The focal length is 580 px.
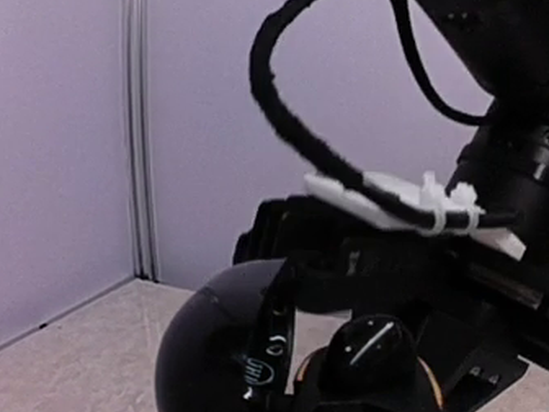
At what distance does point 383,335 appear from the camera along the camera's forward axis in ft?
0.271

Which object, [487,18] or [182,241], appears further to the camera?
[182,241]

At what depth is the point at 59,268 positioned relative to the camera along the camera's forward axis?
0.837 meters

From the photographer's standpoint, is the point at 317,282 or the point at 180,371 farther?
the point at 317,282

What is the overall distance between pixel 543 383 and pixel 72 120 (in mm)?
736

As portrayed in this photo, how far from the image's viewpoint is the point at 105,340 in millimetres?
728

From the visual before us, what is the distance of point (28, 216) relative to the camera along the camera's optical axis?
2.545ft

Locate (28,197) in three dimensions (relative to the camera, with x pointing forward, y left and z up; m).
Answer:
(0.773, 0.350, 0.012)

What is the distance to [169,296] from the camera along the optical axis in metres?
0.871

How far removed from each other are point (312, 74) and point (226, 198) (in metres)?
0.245

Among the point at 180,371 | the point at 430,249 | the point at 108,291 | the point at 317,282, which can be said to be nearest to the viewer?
the point at 180,371

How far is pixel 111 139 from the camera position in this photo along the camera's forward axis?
92.2 cm

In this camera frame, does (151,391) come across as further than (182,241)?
No

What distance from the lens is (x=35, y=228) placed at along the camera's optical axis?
0.787 m

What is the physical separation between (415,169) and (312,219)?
25.66 inches

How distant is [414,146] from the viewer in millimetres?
764

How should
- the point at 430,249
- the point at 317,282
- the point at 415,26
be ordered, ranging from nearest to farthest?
the point at 317,282
the point at 430,249
the point at 415,26

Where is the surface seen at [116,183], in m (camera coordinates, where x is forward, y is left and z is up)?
(0.945, 0.265, 0.036)

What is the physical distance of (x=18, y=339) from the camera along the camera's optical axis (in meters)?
0.755

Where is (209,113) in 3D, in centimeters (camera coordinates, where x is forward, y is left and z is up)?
(89.9, 10.3, 14.4)

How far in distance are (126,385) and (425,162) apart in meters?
0.477

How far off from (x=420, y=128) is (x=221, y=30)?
0.340 meters

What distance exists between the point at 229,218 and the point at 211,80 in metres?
0.218
